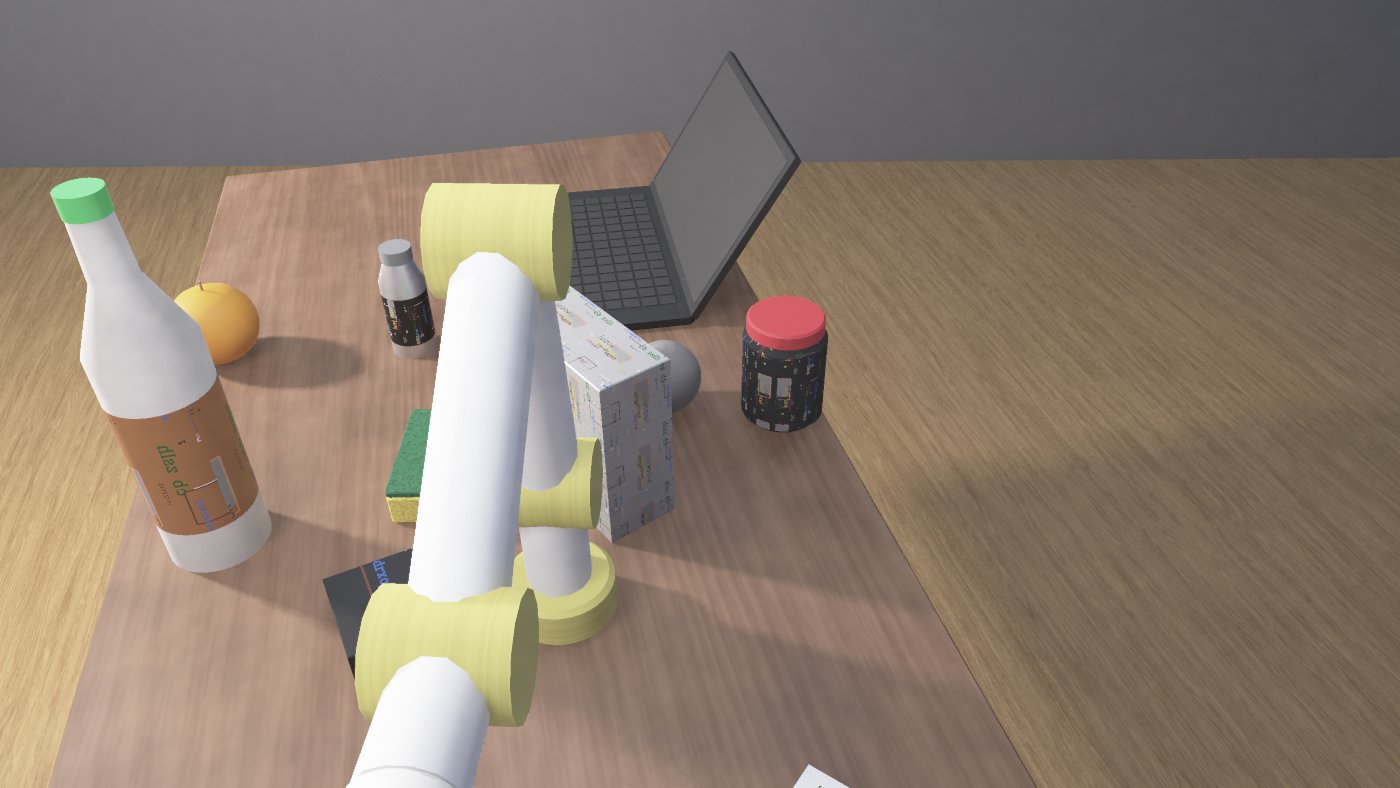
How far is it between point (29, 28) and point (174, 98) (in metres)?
0.455

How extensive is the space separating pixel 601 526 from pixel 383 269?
0.349 meters

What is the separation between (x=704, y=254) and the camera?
1055 mm

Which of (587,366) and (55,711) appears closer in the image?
(587,366)

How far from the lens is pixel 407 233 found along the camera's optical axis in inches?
47.48

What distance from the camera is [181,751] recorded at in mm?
644

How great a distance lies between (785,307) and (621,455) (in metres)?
0.219

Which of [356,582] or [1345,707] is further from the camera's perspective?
[1345,707]

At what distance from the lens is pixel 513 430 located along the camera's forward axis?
0.471 m

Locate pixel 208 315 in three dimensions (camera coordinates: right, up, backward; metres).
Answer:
(-0.461, 0.074, -0.941)

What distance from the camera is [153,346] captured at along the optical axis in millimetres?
660

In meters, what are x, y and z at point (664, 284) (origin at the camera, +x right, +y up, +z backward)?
(-0.038, 0.118, -1.081)

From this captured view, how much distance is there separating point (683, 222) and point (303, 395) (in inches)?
17.64

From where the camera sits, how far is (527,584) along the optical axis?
0.709 m

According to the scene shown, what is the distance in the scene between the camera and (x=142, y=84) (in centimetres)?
332.5

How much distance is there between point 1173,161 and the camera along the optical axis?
3.478 meters

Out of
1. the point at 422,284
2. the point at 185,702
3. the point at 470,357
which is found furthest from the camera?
the point at 422,284
